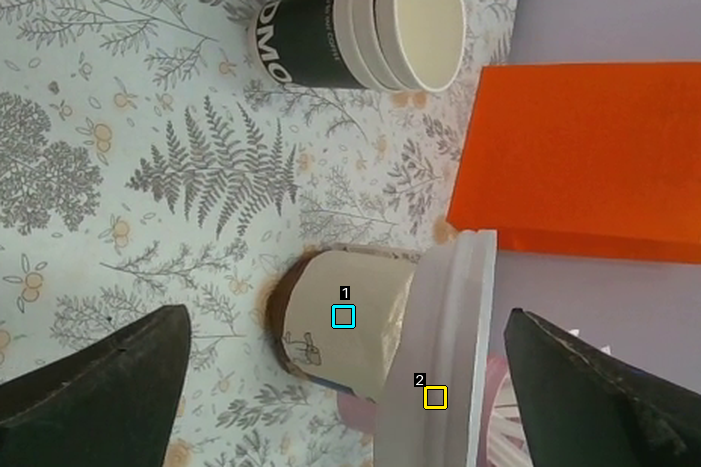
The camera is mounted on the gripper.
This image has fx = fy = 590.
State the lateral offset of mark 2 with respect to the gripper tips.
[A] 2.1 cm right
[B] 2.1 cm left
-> A
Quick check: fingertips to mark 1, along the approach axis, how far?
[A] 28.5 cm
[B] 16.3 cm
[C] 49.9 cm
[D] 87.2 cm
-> B
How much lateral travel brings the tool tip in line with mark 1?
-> 0.7 cm left.
